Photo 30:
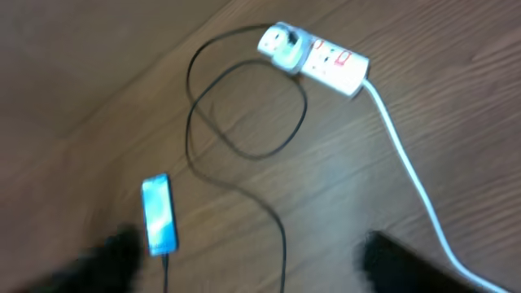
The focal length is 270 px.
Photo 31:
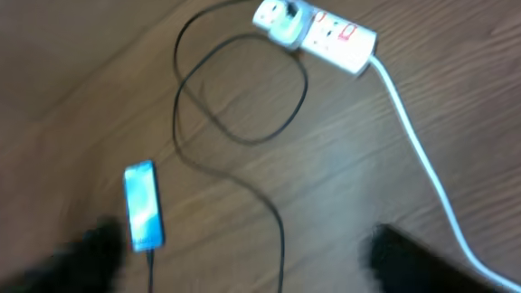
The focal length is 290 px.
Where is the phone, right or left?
Left.
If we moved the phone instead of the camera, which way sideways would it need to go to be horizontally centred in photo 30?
Right.
